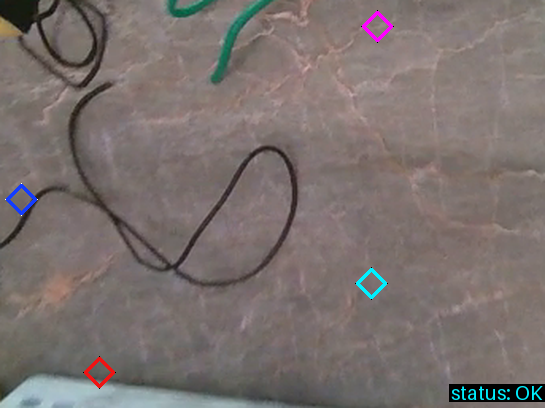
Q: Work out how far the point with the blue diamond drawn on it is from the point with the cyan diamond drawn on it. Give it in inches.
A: about 5.7 in
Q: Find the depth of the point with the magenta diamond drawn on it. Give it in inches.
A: about 8.0 in
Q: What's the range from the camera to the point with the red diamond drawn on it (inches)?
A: about 10.9 in
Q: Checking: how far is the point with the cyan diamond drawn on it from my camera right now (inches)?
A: about 9.1 in
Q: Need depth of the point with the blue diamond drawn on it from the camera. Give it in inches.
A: about 10.1 in
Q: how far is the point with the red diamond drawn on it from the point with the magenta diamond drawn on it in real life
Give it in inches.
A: about 7.4 in
